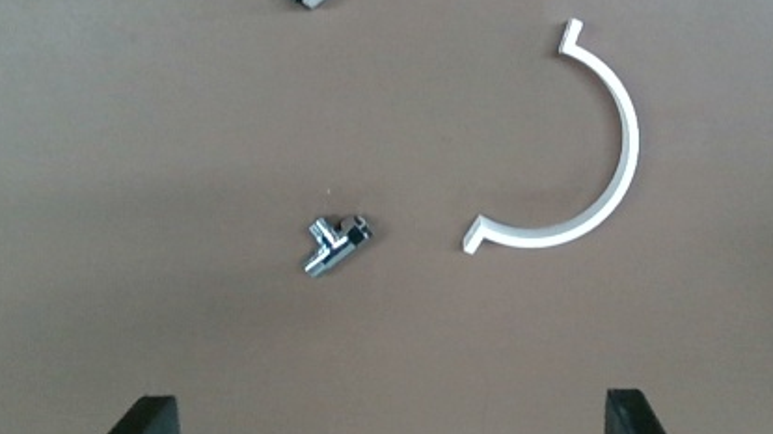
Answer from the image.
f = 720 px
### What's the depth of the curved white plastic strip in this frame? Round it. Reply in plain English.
About 56 centimeters from the camera.

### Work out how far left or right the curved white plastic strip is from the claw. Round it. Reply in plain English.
From here, 8 centimeters right.

